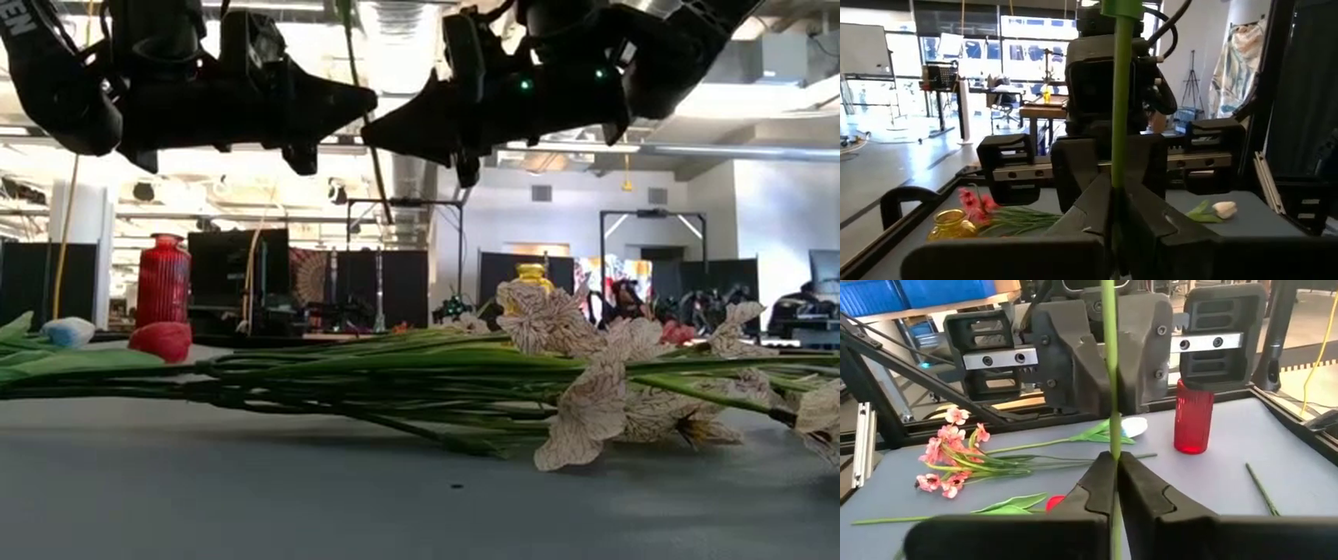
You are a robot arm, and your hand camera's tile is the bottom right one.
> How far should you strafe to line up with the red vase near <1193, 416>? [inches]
Right 5.1 inches
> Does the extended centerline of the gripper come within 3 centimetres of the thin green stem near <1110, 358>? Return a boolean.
False
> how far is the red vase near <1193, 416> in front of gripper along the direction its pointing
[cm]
23.9 centimetres
